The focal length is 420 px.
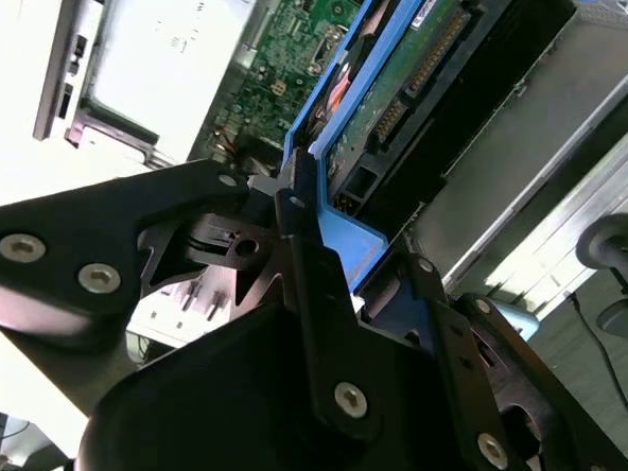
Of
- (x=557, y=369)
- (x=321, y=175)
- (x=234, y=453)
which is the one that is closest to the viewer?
(x=234, y=453)

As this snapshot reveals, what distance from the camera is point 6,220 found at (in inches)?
2.65

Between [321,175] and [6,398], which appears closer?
[6,398]

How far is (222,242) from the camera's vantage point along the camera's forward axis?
105 mm

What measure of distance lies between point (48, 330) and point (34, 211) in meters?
0.022

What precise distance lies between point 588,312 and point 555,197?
5.758ft

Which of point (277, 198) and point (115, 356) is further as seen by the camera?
point (277, 198)

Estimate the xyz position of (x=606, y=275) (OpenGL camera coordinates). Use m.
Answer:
(1.146, -0.156, -1.648)

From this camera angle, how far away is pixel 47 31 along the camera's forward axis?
251 mm

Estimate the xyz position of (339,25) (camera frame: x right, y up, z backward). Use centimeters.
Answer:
(2.4, 19.6, -38.6)

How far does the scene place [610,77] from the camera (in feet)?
0.956

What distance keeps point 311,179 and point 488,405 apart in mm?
83

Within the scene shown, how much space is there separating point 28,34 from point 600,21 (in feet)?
1.398

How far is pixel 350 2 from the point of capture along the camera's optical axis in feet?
1.243

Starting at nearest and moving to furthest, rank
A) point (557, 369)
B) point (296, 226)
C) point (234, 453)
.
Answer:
point (234, 453) → point (296, 226) → point (557, 369)

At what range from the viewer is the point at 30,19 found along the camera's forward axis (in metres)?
0.250

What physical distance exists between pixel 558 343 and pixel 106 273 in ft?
6.971

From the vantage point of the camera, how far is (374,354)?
0.085 m

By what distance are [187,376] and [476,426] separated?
5.0cm

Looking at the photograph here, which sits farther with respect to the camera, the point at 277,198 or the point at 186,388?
the point at 277,198

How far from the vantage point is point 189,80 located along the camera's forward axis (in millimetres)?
281

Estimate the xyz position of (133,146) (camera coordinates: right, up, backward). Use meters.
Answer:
(-0.129, 0.063, -0.295)

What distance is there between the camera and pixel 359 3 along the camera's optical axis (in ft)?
1.236
